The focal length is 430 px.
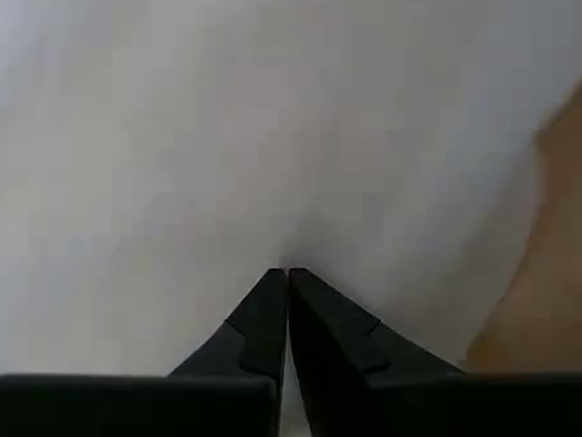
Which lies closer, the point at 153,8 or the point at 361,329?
the point at 361,329

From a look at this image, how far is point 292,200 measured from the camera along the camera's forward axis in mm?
129

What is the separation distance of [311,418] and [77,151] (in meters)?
0.161

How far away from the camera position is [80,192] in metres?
0.183

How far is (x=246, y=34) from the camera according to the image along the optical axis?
148mm

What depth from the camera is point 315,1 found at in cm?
13.4

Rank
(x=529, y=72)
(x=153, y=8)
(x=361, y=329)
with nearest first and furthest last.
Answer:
(x=361, y=329), (x=529, y=72), (x=153, y=8)

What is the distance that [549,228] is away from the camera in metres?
0.094

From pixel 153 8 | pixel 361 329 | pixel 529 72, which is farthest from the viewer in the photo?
pixel 153 8

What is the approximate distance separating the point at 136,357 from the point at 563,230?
0.140 meters

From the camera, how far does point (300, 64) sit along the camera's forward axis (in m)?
0.134

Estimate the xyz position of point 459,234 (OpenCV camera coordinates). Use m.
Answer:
(0.039, 0.004, 0.103)

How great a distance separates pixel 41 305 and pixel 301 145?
14.3cm

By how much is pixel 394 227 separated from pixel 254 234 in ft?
0.148

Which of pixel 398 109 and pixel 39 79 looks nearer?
pixel 398 109

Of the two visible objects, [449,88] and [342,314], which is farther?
[449,88]

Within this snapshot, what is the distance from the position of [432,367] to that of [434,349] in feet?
0.144

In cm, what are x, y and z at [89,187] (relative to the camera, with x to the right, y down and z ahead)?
(-8.9, -1.4, 18.0)

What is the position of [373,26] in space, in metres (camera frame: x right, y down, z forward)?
(0.023, -0.054, 0.122)

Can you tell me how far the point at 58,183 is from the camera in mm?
190

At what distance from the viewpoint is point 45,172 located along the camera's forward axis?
0.641 feet

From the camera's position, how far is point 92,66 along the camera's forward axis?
0.614 feet

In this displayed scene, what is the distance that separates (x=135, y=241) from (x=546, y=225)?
0.135 metres
